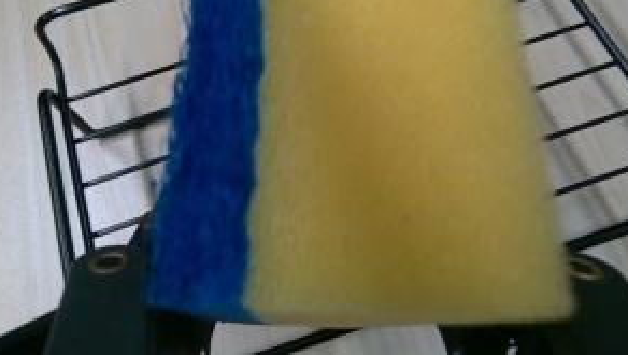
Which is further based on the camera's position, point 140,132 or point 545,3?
point 545,3

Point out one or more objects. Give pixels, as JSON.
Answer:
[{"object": "sponge", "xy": [373, 106]}]

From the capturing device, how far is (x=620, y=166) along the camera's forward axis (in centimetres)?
19.5

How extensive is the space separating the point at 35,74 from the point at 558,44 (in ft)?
0.782

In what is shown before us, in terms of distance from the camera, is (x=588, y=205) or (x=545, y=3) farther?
(x=545, y=3)

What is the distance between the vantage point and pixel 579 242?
0.608ft

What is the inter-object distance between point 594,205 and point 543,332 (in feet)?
0.479

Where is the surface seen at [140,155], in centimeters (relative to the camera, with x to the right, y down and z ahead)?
(-7.4, -0.9, 19.4)

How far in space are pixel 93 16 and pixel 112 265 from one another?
19.0 centimetres

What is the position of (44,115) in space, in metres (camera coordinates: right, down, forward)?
(-0.092, -0.021, 0.150)

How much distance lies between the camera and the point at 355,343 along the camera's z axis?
174 millimetres

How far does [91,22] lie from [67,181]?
0.082 metres

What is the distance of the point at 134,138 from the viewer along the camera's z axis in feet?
0.644

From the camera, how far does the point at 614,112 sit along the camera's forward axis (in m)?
0.201

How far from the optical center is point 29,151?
19.5 centimetres

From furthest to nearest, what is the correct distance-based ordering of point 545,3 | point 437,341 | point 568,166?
point 545,3
point 568,166
point 437,341

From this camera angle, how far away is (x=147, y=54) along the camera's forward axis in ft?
0.688

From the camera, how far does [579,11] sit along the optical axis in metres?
0.198
